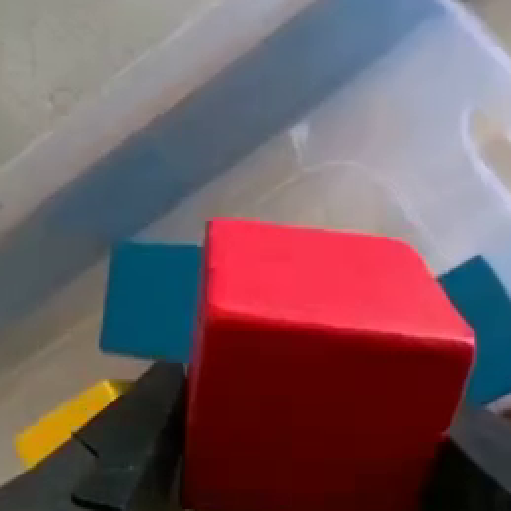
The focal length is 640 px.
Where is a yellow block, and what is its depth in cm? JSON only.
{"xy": [46, 427], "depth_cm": 17.2}
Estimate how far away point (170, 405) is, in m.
0.09
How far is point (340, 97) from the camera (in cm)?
19.2
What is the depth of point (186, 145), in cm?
16.1
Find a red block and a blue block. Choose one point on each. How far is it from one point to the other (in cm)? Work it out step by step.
Red block: at (336, 336), depth: about 7.0 cm
Blue block: at (154, 269), depth: about 16.6 cm
Offset in the image plane: about 2.9 cm
Depth offset = 16.6 - 7.0 = 9.6 cm
Total distance = sqrt(offset in the image plane^2 + depth offset^2) = sqrt(2.9^2 + 9.6^2) = 10.0 cm
